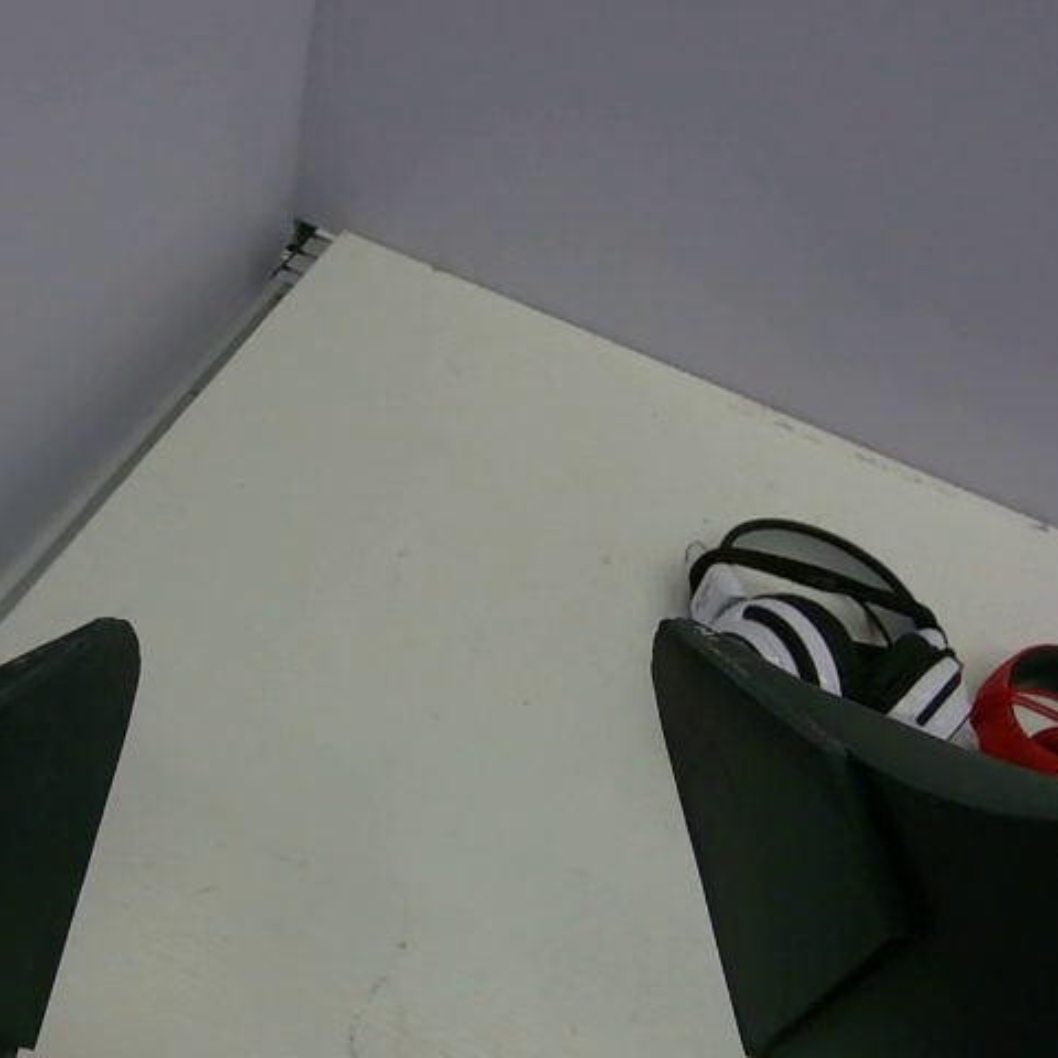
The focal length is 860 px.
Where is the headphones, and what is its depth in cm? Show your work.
Location: (909, 677)
Edge pixels: (694, 545), (962, 679)
Apparent size = √((962 − 694)² + (679 − 545)²) = 300 px
True size ≈ 17.1 cm
Depth = focal length × true size ÷ apparent size = 860 × 17.1 ÷ 300 = 49.0 cm
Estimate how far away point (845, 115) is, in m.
0.558
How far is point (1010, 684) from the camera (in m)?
0.537
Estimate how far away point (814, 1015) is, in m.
0.090
